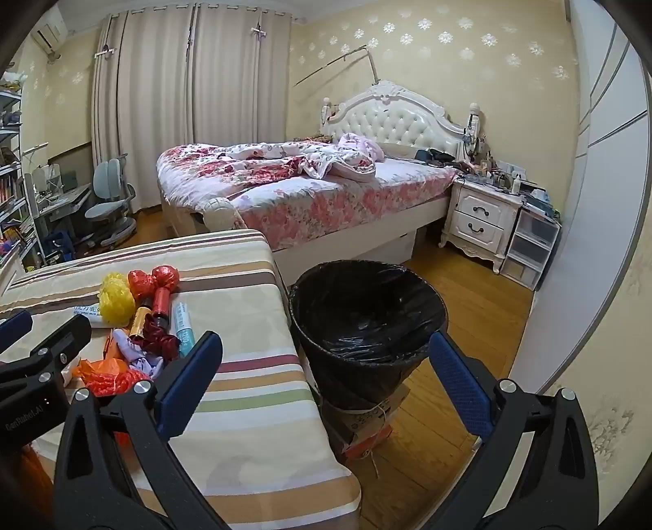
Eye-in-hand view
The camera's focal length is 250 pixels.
more distant: pixel (380, 429) or pixel (243, 76): pixel (243, 76)
pixel (413, 201) observed depth (centimeters): 133
range delta pixel (427, 417) minus pixel (363, 298) (centimeters): 18
